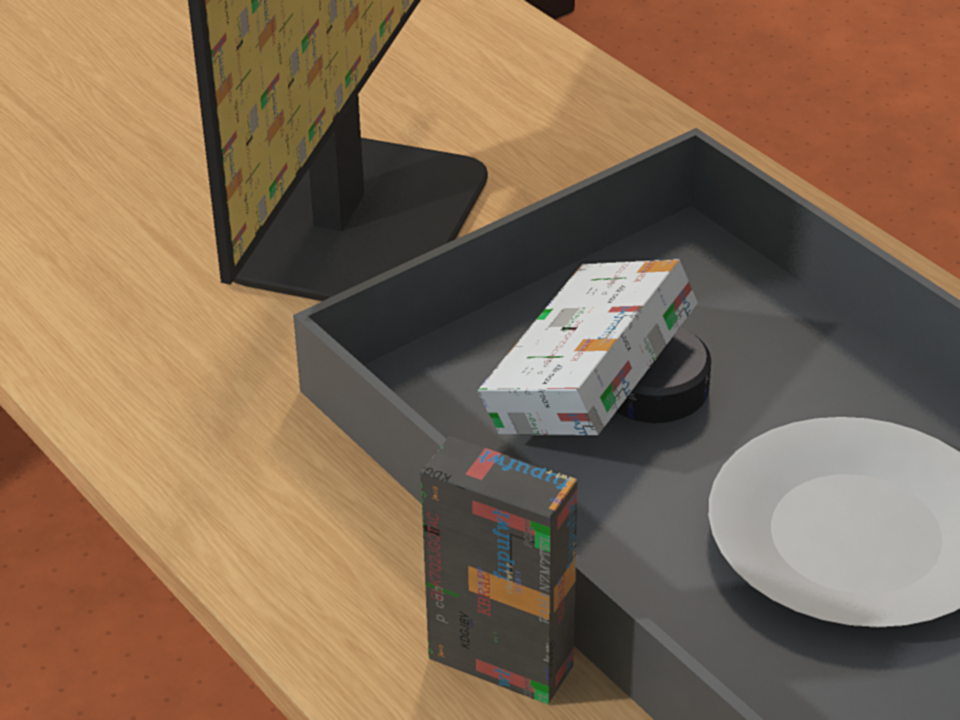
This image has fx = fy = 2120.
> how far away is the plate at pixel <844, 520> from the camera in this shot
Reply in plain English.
1.50 metres, roughly.
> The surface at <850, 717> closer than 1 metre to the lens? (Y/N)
N.
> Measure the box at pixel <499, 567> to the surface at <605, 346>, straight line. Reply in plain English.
Around 0.25 metres, point to point.
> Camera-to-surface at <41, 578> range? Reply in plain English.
Maybe 2.32 metres.
